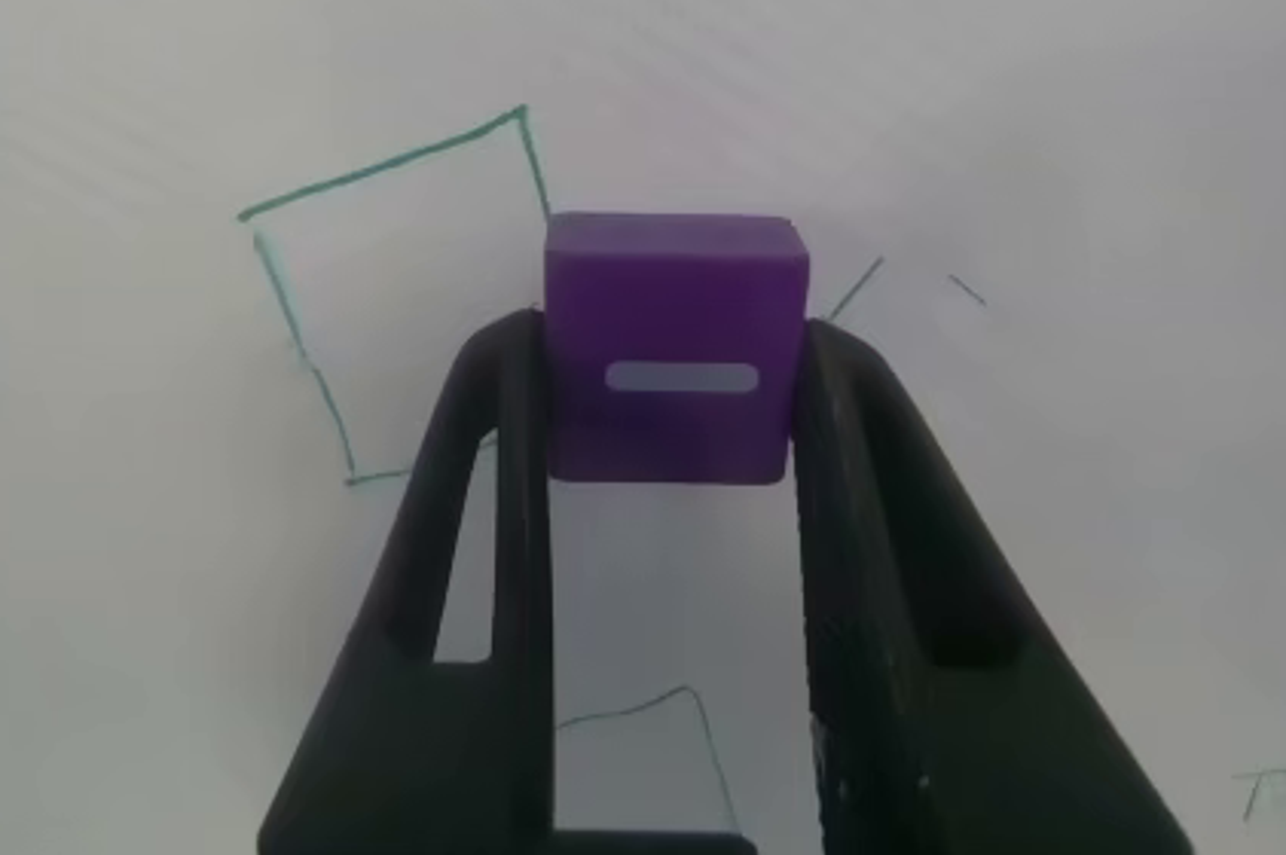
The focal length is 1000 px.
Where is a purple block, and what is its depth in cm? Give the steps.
Location: (673, 312)
Opposite edges: (672, 479), (677, 214)
Size in the image = √((677 − 672)² + (479 − 214)²) = 265 px
Real size ≈ 3.2 cm
Depth = focal length × real size ÷ size in the image = 1000 × 3.2 ÷ 265 = 12.1 cm
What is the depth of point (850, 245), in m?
0.155
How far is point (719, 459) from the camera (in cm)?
12.0
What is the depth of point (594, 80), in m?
0.144
